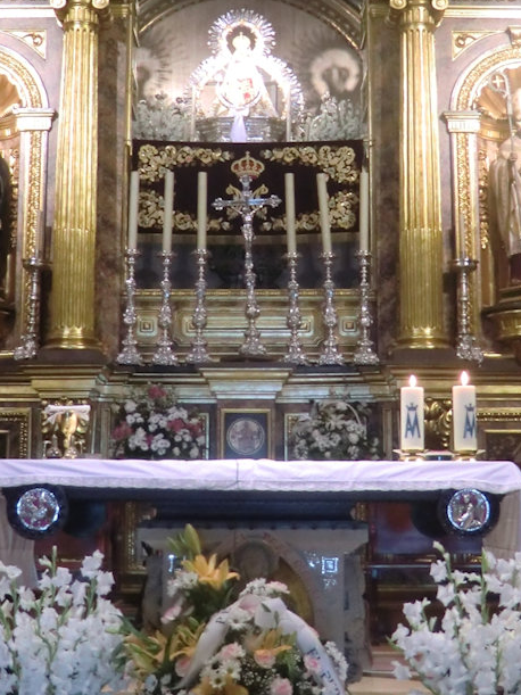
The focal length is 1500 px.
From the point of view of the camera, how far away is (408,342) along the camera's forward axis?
1072cm

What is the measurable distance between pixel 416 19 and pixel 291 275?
2.16m

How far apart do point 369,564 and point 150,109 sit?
6487 millimetres

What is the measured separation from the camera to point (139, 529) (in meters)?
6.82

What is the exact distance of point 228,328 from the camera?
11.5 m

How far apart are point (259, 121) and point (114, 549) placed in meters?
5.16

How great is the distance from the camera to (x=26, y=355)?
1085 centimetres

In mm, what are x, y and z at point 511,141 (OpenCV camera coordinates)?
(1881, -1540, 11138)

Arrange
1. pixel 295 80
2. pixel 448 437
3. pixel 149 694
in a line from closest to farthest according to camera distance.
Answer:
1. pixel 149 694
2. pixel 448 437
3. pixel 295 80

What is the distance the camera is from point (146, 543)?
265 inches

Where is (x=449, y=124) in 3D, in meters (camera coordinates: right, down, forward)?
(1.43, -1.68, 11.25)

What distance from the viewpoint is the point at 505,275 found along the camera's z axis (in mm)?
11138

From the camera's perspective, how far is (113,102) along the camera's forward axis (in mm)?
11426

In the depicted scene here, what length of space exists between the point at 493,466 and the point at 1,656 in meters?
2.40

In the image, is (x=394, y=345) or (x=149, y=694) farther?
(x=394, y=345)

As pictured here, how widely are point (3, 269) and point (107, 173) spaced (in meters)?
1.06

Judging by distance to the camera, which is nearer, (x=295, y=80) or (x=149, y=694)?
(x=149, y=694)

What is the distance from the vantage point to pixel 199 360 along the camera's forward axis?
35.8 ft

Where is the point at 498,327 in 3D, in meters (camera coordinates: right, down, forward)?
(1.75, -0.15, 11.00)

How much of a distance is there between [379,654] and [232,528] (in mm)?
2305

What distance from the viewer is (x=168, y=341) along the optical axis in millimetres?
10981

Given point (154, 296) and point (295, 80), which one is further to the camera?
point (295, 80)

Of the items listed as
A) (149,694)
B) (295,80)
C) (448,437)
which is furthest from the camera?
(295,80)
